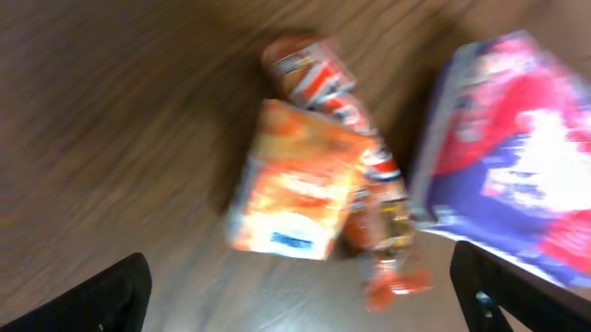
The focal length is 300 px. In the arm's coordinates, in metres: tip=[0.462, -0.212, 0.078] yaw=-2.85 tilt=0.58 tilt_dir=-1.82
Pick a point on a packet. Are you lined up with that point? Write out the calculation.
Packet: at (290, 207)
Spot straight below the gripper: (254, 239)
Gap right in the picture ≈ 0.017 m
Gap up in the picture ≈ 0.017 m
Picture right, in the arm's axes = (cos(yaw), sin(yaw)) = (cos(-2.85), sin(-2.85)) = (-0.958, -0.287)
Picture up, in the arm's axes = (-sin(yaw), cos(yaw)) = (0.287, -0.958)
Move = gap right * picture right + gap up * picture up = 0.017 * (-0.958, -0.287) + 0.017 * (0.287, -0.958) = (-0.011, -0.021) m
Target = tip + move = (0.462, -0.212) + (-0.011, -0.021) = (0.451, -0.233) m
Distance to move = sqrt((-0.011)^2 + (-0.021)^2) = 0.024 m
Lined up (within 0.02 m)? 0.024 >= 0.02, so no
